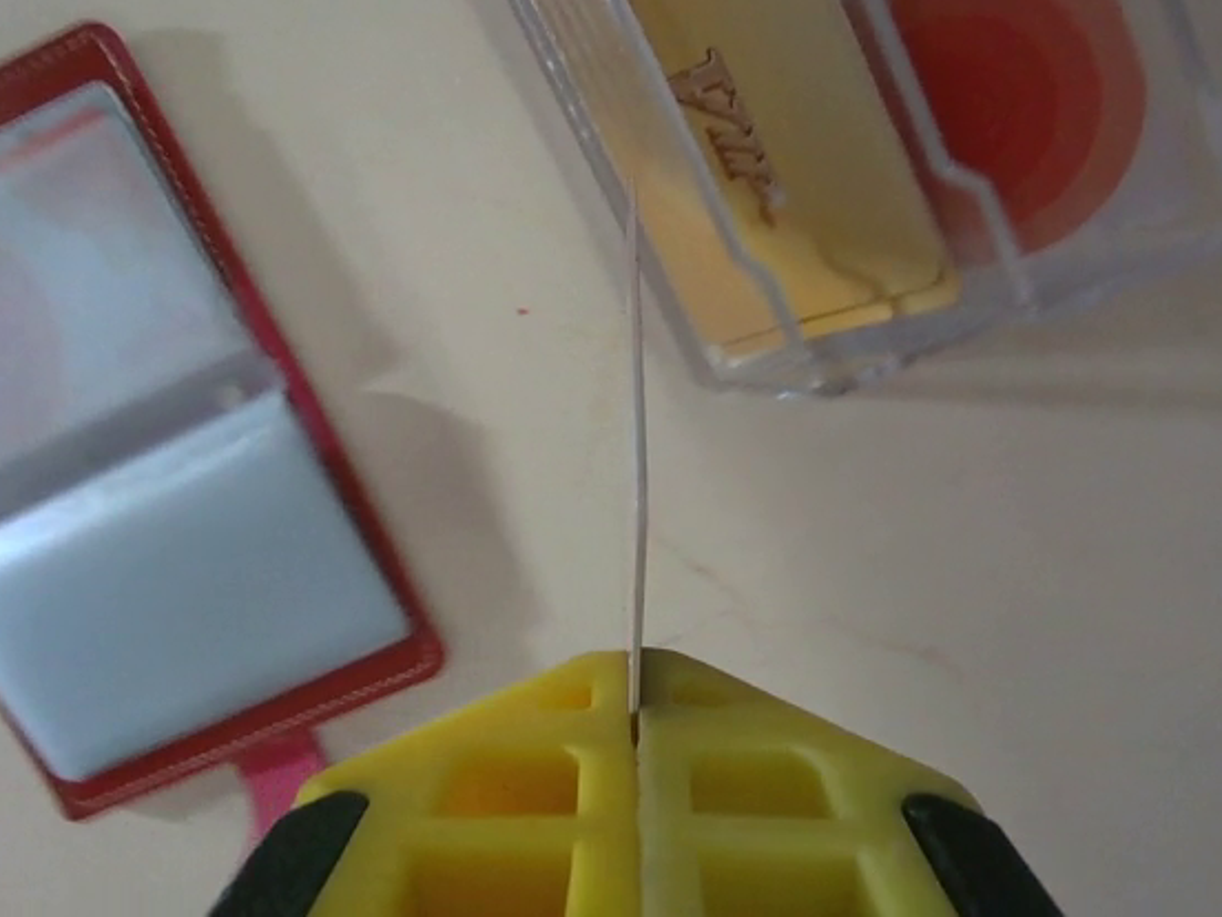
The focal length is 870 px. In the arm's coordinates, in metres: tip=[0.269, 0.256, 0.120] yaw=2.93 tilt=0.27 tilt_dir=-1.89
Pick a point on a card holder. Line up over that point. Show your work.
Card holder: at (162, 563)
Spot straight below the gripper: (619, 443)
Offset right in the image ≈ -0.102 m
Offset up in the image ≈ -0.026 m
Image right, in the arm's axes = (cos(yaw), sin(yaw)) = (cos(2.93), sin(2.93)) = (-0.978, 0.210)
Image up, in the arm's axes = (-sin(yaw), cos(yaw)) = (-0.210, -0.978)
Move = offset right × image right + offset up × image up = -0.102 × (-0.978, 0.210) + (-0.026) × (-0.210, -0.978) = (0.105, 0.004) m
Target = tip + move = (0.269, 0.256) + (0.105, 0.004) = (0.374, 0.260) m
Distance to move = √(0.105² + 0.004²) = 0.105 m
Lined up before moving (within 0.02 m)? 0.105 ≥ 0.02, so no
